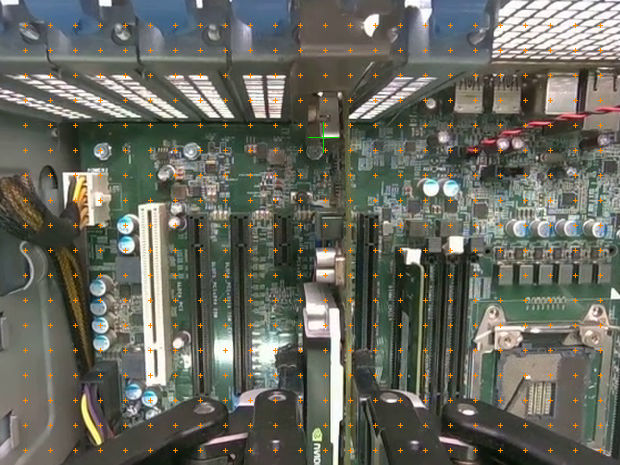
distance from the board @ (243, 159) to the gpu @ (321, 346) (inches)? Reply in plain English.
Best guess: 4.2 inches.

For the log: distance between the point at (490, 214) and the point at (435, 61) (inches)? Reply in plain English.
Estimated: 5.3 inches.

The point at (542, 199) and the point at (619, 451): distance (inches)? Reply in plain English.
The distance is about 5.8 inches.

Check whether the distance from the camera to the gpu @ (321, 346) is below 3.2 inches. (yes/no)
no

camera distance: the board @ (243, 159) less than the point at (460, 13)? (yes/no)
no

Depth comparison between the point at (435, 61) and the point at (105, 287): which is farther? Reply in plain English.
It's the point at (105, 287).

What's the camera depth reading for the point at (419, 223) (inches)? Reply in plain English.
Approximately 8.4 inches.

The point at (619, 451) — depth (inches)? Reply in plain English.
9.5 inches.

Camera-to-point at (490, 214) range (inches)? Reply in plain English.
Roughly 8.7 inches.

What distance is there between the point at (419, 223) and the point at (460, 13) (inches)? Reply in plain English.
5.2 inches or so.

